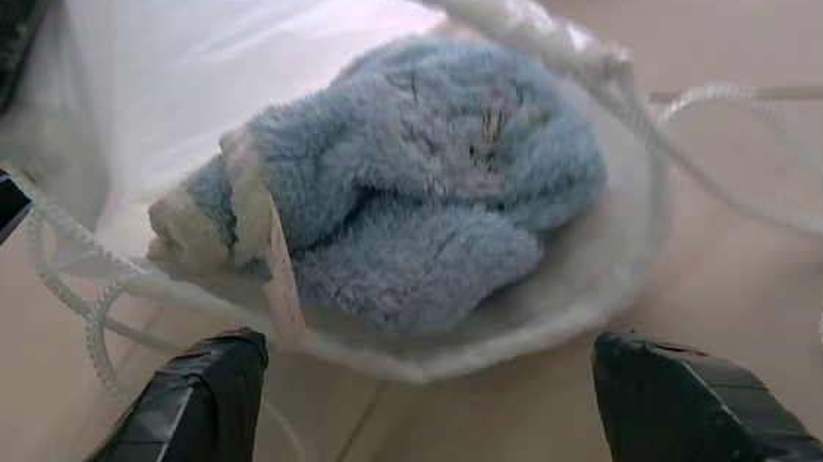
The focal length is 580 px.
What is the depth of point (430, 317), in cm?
13.6
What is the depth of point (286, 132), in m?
0.134
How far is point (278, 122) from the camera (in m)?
0.136
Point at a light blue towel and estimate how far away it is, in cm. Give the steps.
Pixel: (412, 188)
Endpoints: (308, 95), (460, 322)
Apparent size = sqrt((460 - 308)^2 + (322 - 95)^2) = 273 px
Real size ≈ 6.6 cm
Depth = focal length * real size / apparent size = 580 * 6.6 / 273 = 14.0 cm
